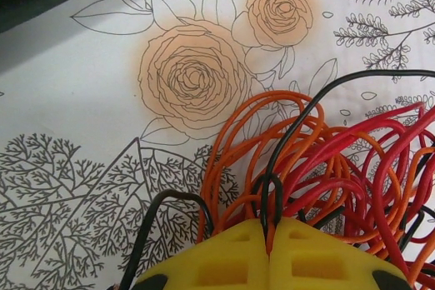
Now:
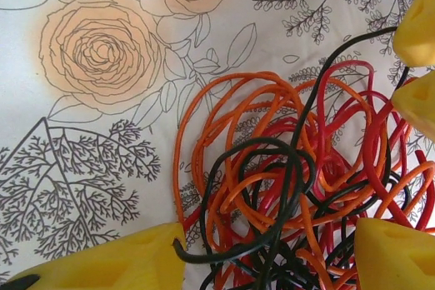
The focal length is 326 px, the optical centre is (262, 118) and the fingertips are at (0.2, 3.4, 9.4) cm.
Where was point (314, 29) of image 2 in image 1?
[392, 67]
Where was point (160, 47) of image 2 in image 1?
[247, 76]
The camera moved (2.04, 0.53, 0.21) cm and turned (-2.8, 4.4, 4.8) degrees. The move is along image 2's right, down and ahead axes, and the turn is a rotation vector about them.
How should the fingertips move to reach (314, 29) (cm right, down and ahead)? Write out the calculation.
Same point in image 1: (392, 67)
Lens distortion: small
With the camera's turn undone = (392, 67) rotated by (2.8, -4.4, -4.8) degrees = (360, 43)
Shift in x = 360 - 314 = 46 px
Pixels from centre = 360 - 262 = 98 px
Depth = (focal length * move right - pixels from centre * move ahead) / shift = (326 * 2.04 - 98 * 0.21) / 46 = (665.04 - 20.58) / 46 = 644.46 / 46 = 14.0 cm
Right of the camera = (x - centre x) * depth / focal length = (314 - 262) * 14.0 / 326 = 2.2 cm
Down from the camera = (y - centre y) * depth / focal length = (29 - 118) * 14.0 / 326 = -3.8 cm
Offset = (right, down, depth) - fingertips = (2.2, -3.8, 14.0) - (0.2, 3.4, 9.4) = (2.0, -7.2, 4.6) cm
Between the fingers? no
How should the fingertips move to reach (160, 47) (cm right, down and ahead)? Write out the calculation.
Same point in image 1: (247, 76)
Lens distortion: small
With the camera's turn undone = (247, 76) rotated by (2.8, -4.4, -4.8) degrees = (217, 62)
Shift in x = 217 - 160 = 57 px
Pixels from centre = 217 - 262 = -45 px
Depth = (focal length * move right - pixels from centre * move ahead) / shift = (326 * 2.04 - (-45) * 0.21) / 57 = (665.04 - (-9.45)) / 57 = 674.49 / 57 = 11.8 cm
Right of the camera = (x - centre x) * depth / focal length = (160 - 262) * 11.8 / 326 = -3.7 cm
Down from the camera = (y - centre y) * depth / focal length = (47 - 118) * 11.8 / 326 = -2.6 cm
Offset = (right, down, depth) - fingertips = (-3.7, -2.6, 11.8) - (0.2, 3.4, 9.4) = (-3.9, -6.0, 2.4) cm
Between the fingers? no
